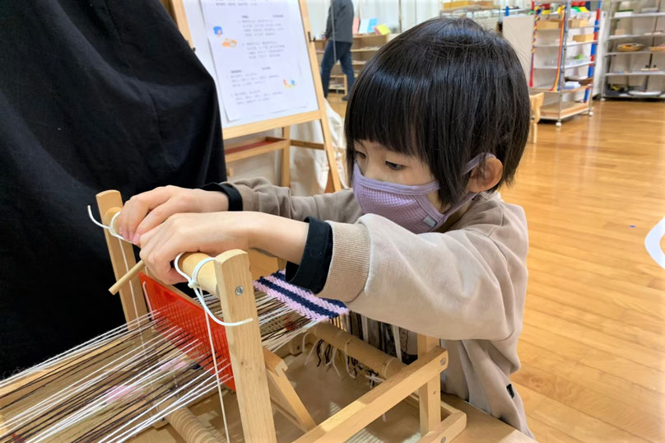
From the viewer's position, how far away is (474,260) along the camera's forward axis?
53 centimetres

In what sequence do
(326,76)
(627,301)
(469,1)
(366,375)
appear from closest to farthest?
(366,375) → (627,301) → (326,76) → (469,1)

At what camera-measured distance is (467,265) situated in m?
0.52

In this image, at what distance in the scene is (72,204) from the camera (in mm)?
986

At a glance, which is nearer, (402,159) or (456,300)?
(456,300)

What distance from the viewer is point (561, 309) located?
1.67 metres

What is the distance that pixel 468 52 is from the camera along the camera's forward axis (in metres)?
0.60

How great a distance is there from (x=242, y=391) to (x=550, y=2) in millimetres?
5129

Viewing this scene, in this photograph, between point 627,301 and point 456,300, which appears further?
point 627,301

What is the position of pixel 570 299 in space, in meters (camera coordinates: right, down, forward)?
(0.86, 0.28, 1.72)

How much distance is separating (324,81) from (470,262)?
7.13ft

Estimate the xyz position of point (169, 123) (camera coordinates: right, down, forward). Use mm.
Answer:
(-397, -239, 1165)

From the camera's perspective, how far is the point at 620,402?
1.26 meters

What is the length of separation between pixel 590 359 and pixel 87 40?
5.14 ft

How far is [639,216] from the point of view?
236 cm

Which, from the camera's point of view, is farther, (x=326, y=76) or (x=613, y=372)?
(x=326, y=76)

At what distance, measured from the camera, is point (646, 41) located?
5352mm

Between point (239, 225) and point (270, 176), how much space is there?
6.07ft

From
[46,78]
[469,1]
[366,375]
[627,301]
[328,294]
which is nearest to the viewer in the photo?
[328,294]

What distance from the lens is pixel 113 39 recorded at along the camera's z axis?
41.8 inches

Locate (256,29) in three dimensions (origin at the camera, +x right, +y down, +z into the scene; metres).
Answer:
(-0.29, -0.74, 1.84)

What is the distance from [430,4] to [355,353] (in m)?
3.38

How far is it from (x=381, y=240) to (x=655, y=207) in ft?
8.40
